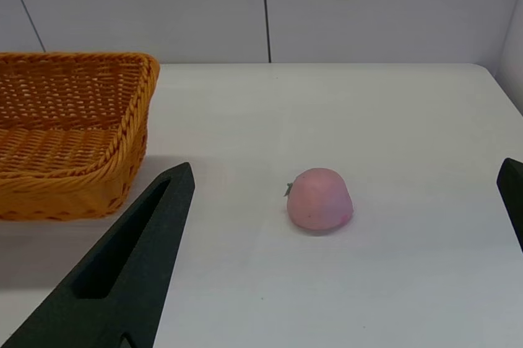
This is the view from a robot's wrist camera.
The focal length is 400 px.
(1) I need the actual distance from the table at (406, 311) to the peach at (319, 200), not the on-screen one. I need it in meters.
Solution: around 0.116 metres
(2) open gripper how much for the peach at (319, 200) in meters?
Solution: around 0.060 metres
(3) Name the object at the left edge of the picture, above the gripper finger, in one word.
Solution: basket
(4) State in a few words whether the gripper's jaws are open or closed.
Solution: wide open
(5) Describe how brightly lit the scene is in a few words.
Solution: brightly and evenly lit
